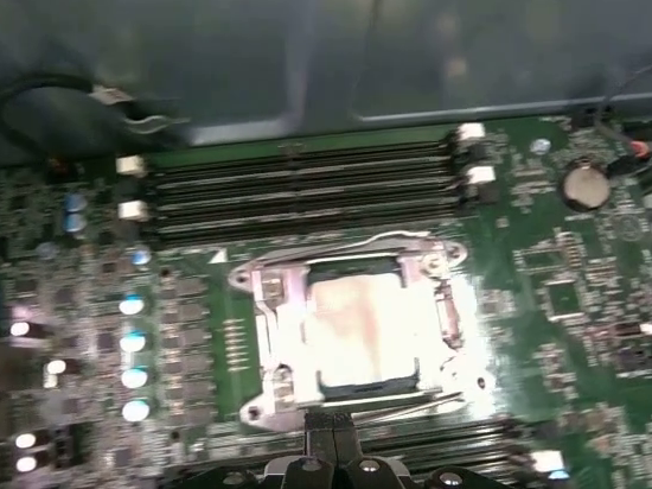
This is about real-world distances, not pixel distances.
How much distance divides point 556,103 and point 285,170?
5.23 inches

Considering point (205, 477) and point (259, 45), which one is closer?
point (205, 477)

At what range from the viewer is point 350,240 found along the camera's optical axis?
8.13 inches

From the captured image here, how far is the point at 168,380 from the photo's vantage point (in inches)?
7.37

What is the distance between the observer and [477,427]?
19.3 centimetres

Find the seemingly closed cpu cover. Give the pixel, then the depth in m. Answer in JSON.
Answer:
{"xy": [349, 268], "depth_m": 0.200}

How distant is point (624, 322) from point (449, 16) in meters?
0.151

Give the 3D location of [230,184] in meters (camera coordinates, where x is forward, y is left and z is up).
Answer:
(0.207, 0.042, 0.026)

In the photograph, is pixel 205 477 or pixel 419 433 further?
pixel 419 433

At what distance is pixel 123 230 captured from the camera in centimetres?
18.5

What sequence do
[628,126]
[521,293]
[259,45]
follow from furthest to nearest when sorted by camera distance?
[628,126] > [521,293] > [259,45]

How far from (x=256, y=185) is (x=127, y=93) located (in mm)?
64

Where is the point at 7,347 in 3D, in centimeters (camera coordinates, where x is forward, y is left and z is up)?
(17.3, 12.2, -3.9)

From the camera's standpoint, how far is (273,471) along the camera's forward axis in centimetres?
11.2

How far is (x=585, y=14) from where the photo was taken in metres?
0.168

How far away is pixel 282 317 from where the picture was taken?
0.634ft

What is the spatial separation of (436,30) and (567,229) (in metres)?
0.113

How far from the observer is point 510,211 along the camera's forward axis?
0.219m
